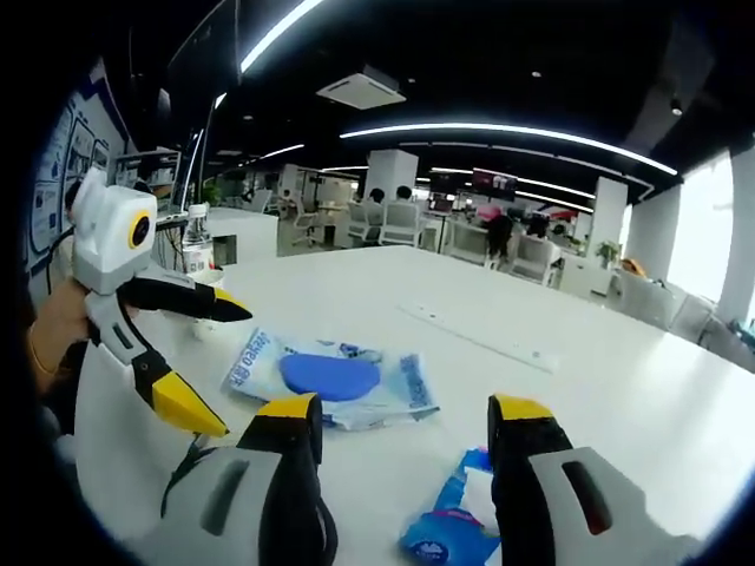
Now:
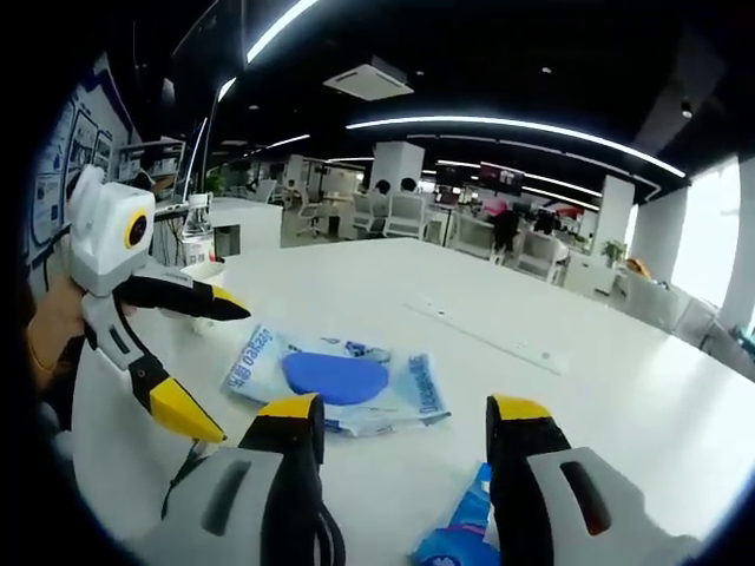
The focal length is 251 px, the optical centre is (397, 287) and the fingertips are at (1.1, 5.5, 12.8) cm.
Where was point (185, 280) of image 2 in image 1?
[187, 281]
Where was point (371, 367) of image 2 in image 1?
[363, 367]
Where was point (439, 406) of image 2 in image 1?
[427, 401]
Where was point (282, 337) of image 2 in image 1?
[279, 340]
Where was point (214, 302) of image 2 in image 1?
[215, 303]
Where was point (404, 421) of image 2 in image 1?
[394, 415]
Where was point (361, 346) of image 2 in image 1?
[354, 347]
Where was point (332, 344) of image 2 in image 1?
[326, 346]
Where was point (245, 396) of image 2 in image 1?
[245, 394]
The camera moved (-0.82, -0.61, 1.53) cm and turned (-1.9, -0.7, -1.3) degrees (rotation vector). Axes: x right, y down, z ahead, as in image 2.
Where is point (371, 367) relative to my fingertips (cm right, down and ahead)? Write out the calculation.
Same point in image 1: (363, 367)
Lens distortion: small
Without the rotation = (363, 367) rotated by (1.9, 0.7, 1.3) degrees = (365, 357)
Disparity in y = 357 - 367 = -10 px
Pixels from centre = 357 - 287 = 70 px
Depth = (focal length * move down - pixels from centre * move ahead) / disparity = (251 * (-0.61) - 70 * 1.53) / (-10) = (-153.11 - 107.1) / (-10) = -260.21 / (-10) = 26.0 cm
Right of the camera ≈ -2.9 cm
Down from the camera ≈ 8.6 cm
Offset = (right, down, depth) - fingertips = (-2.9, 8.6, 26.0) - (1.1, 5.5, 12.8) = (-4.0, 3.1, 13.2) cm
Between the fingers? no
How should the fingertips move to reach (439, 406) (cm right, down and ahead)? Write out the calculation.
Same point in image 1: (427, 401)
Lens distortion: too large to triangulate
Depth ≈ 20.5 cm
Right of the camera ≈ 3.7 cm
Down from the camera ≈ 10.7 cm
Offset = (right, down, depth) - fingertips = (3.7, 10.7, 20.5) - (1.1, 5.5, 12.8) = (2.6, 5.2, 7.7) cm
Between the fingers? no
